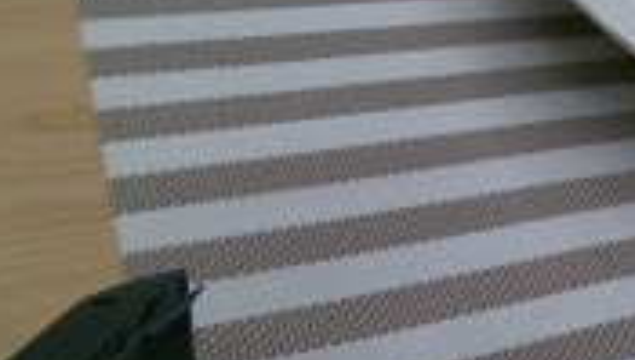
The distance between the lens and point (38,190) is 0.199m.
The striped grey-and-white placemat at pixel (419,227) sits 0.203m from the camera.
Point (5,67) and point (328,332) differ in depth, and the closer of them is point (328,332).
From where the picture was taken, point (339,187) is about 0.208m away.
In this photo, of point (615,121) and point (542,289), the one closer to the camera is point (542,289).
